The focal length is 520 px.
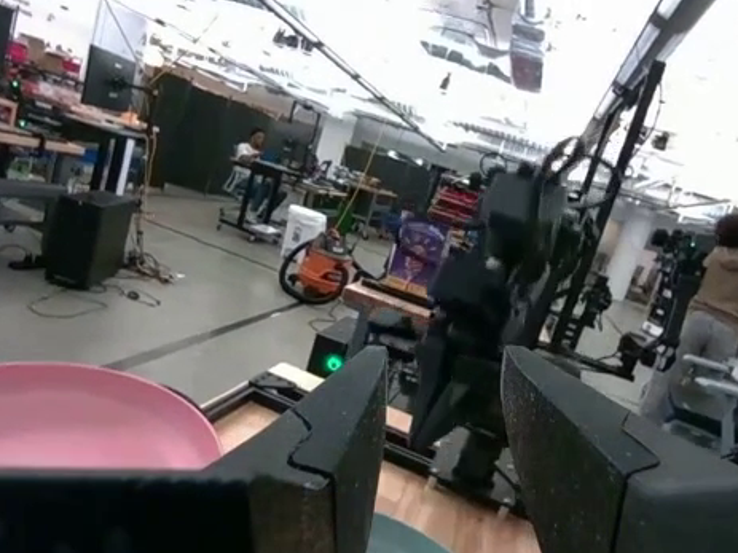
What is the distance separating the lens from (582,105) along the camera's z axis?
5.397m

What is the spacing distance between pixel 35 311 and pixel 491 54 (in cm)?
475.0

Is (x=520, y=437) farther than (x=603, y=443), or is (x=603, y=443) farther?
(x=520, y=437)

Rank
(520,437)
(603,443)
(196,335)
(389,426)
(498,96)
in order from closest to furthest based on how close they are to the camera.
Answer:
(603,443), (520,437), (389,426), (196,335), (498,96)

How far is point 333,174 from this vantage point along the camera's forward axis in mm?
5887

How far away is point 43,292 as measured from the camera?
10.764 feet

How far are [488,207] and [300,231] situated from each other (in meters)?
5.193

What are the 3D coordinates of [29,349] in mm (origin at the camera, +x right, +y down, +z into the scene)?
(-1629, 353, 2582)

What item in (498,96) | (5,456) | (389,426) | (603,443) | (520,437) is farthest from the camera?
(498,96)

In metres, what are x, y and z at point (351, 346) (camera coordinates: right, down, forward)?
(-0.067, 0.285, 2.109)

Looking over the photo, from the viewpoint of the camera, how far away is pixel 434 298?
40.2 centimetres

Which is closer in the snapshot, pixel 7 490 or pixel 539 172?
pixel 7 490

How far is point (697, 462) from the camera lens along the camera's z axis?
58mm

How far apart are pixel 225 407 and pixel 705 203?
5702mm

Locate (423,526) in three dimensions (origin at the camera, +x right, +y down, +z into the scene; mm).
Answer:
(69, 315, 643)

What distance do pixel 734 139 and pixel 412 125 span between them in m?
3.289

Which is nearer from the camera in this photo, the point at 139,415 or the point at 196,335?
the point at 139,415

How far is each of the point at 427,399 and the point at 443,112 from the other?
562.4 cm

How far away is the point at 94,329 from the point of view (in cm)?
300.4

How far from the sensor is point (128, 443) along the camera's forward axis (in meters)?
0.344

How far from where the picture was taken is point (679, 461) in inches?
2.30

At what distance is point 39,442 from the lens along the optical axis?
33.2 cm

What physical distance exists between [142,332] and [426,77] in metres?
4.028
